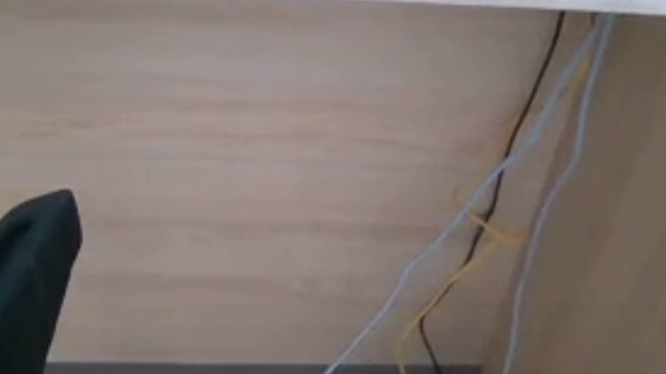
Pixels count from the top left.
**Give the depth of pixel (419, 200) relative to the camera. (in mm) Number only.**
1082

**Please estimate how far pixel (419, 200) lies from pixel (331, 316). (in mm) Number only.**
267

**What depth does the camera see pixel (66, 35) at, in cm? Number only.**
90.2

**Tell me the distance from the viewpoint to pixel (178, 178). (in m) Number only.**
1.044

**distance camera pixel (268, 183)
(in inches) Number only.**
41.6

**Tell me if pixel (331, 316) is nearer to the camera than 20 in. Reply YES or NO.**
NO

